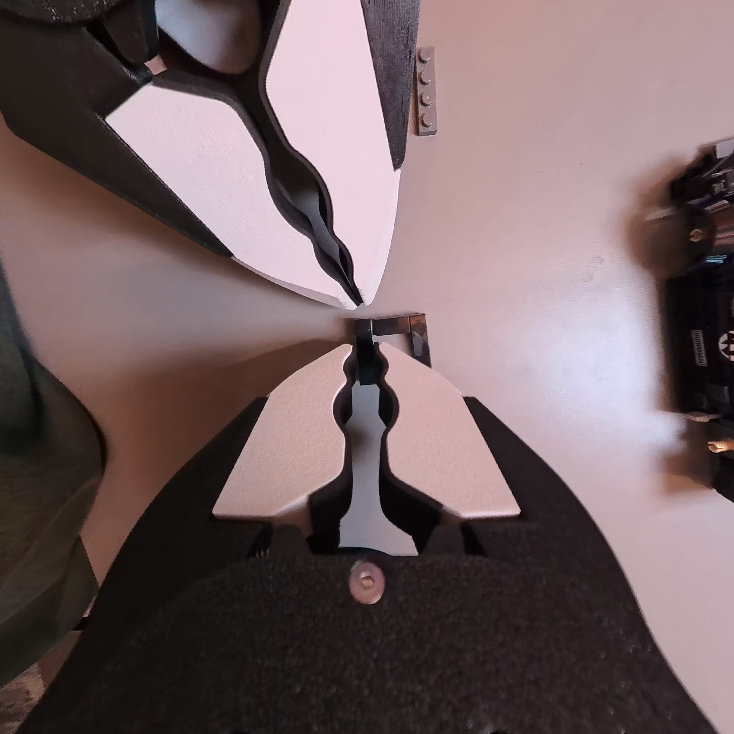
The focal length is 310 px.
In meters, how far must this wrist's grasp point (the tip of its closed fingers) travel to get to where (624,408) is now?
0.132

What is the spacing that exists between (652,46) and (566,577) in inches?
8.00

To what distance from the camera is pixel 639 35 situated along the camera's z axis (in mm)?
127

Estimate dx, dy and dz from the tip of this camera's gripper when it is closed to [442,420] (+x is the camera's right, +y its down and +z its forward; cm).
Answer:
(2.2, 2.3, -5.7)

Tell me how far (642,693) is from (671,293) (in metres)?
0.165

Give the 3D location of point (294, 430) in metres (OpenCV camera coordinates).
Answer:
(-0.020, 0.017, 0.084)

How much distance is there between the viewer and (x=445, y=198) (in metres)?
0.141

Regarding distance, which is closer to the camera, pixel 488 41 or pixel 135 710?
pixel 135 710

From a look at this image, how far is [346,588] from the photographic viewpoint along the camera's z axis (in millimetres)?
49

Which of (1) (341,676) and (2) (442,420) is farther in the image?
(2) (442,420)

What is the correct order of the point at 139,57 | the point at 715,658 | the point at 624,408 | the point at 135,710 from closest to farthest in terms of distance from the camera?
1. the point at 135,710
2. the point at 139,57
3. the point at 624,408
4. the point at 715,658

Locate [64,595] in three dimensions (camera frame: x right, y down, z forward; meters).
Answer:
(-0.194, 0.147, 0.198)

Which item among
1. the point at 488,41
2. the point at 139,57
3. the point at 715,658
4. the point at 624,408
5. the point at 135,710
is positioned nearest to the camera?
the point at 135,710

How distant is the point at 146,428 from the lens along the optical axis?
16.5 cm

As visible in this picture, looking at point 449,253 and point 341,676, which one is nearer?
point 341,676

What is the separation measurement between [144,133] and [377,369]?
0.312 feet

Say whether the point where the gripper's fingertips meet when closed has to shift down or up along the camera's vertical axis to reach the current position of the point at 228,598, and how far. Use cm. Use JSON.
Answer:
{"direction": "down", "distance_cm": 4.4}

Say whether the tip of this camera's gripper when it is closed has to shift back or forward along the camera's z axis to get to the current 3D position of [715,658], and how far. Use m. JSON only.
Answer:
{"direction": "forward", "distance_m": 0.029}

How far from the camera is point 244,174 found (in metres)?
0.084

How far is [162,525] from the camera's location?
2.43 inches

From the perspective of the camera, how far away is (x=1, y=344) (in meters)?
0.140

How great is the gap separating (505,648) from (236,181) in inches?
4.49

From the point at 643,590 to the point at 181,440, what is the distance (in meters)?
0.264

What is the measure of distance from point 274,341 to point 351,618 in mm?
128

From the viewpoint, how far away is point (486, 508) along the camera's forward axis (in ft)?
0.211

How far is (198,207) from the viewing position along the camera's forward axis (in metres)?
0.087

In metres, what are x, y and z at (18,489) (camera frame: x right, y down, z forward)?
(-0.146, 0.051, 0.128)
